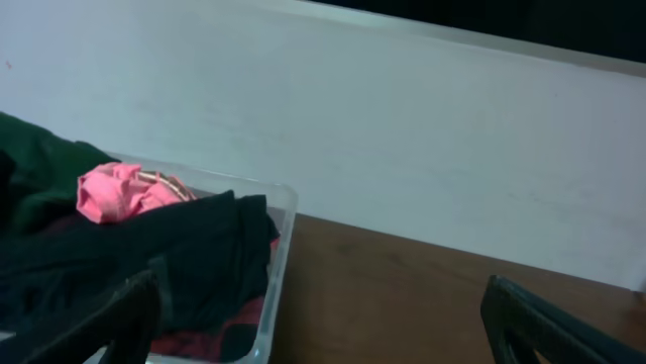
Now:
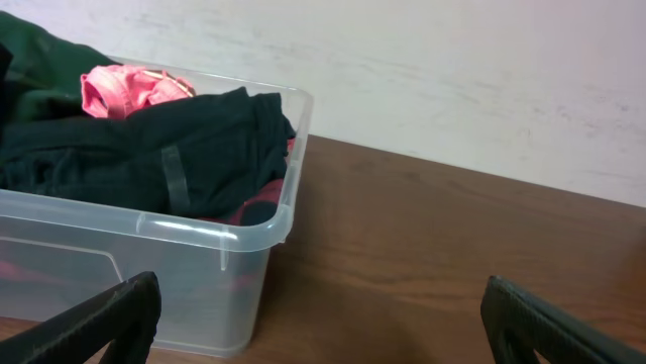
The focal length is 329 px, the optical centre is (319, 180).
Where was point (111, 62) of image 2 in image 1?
[109, 159]
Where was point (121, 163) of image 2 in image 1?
[109, 276]
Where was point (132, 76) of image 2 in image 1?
[127, 182]
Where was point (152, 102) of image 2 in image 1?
[145, 206]
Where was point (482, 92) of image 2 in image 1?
[459, 177]
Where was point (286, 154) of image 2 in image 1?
[269, 261]
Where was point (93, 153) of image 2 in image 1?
[83, 268]
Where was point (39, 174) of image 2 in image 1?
[28, 301]
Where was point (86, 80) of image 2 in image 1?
[83, 186]
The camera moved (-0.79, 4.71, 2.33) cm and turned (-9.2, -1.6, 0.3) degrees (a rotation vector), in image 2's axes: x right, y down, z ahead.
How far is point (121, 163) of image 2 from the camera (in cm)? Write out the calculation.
In image 1: (109, 276)
Lens distortion: small
Corrected for the turn = (109, 276) rotated by (9.2, 1.6, -0.3) degrees = (129, 221)
Disparity in y = 221 - 163 = 58 px
Pixels from centre = 221 - 180 = 41 px
Depth = (focal length * move down - pixels from centre * move ahead) / disparity = (329 * 4.71 - 41 * 2.33) / 58 = (1549.59 - 95.53) / 58 = 1454.06 / 58 = 25.1 cm
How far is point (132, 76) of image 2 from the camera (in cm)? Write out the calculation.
In image 1: (127, 182)
Lens distortion: small
Corrected for the turn = (127, 182) rotated by (9.2, 1.6, -0.3) degrees = (137, 130)
Disparity in y = 130 - 76 = 54 px
Pixels from centre = 130 - 180 = -50 px
Depth = (focal length * move down - pixels from centre * move ahead) / disparity = (329 * 4.71 - (-50) * 2.33) / 54 = (1549.59 - (-116.5)) / 54 = 1666.09 / 54 = 30.9 cm
